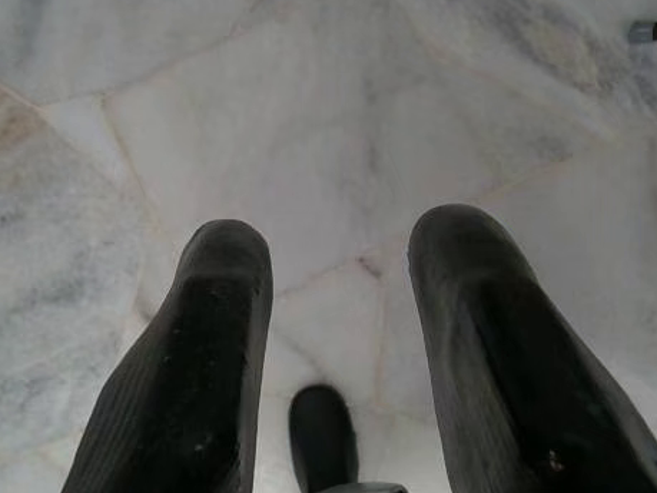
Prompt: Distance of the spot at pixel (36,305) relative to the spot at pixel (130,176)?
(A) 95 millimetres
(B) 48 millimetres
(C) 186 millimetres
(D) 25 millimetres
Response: (C) 186 millimetres

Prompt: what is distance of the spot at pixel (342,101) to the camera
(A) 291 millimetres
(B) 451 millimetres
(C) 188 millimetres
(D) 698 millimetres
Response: (D) 698 millimetres

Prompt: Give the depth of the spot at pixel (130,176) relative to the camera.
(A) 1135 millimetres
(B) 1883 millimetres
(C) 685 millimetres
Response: (C) 685 millimetres

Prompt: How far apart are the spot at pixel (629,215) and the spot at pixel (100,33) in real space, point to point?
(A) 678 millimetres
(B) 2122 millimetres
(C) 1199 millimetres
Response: (A) 678 millimetres

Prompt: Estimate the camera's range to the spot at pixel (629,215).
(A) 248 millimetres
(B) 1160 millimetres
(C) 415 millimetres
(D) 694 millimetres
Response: (D) 694 millimetres

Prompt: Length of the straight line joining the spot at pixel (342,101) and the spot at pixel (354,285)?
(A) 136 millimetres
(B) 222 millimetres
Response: (B) 222 millimetres

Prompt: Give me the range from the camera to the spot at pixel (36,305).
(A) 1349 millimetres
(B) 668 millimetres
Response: (B) 668 millimetres

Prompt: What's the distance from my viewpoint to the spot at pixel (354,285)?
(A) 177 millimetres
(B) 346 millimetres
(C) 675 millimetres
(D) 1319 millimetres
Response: (C) 675 millimetres

